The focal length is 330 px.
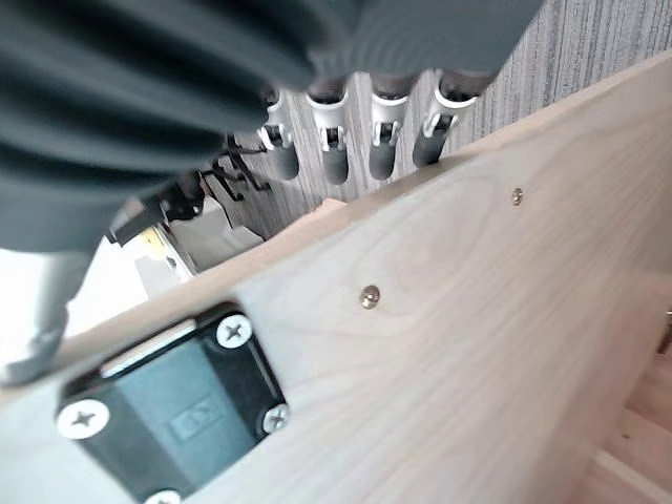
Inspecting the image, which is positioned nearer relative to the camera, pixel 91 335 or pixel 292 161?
pixel 91 335

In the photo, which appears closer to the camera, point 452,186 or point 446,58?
point 446,58

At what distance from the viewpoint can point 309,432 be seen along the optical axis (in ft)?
0.341

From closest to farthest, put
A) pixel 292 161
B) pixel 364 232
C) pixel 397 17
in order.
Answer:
pixel 397 17 → pixel 364 232 → pixel 292 161

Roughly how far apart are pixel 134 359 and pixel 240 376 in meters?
0.026

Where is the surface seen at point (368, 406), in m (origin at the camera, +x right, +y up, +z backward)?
(0.017, -0.049, -0.118)

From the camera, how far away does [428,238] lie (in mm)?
125

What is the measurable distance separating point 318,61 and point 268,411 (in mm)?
87

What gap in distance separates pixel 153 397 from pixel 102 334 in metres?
0.018

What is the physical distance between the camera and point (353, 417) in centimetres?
11.5

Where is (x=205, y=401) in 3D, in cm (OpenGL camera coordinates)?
(-2.7, -3.1, -7.8)

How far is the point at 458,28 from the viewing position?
0.069 m

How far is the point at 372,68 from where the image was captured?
69mm

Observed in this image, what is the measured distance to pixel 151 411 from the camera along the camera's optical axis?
7.2 cm

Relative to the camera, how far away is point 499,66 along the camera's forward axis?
0.083m

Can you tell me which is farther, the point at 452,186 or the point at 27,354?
the point at 452,186

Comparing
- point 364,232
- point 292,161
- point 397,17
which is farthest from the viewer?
point 292,161

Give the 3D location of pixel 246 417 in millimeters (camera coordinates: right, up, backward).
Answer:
(-20, -40, -91)

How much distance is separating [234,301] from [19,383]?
1.81 inches

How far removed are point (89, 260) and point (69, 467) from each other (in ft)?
0.154

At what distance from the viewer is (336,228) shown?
0.337 ft

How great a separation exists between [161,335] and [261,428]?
0.043m

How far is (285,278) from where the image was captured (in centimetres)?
9.3
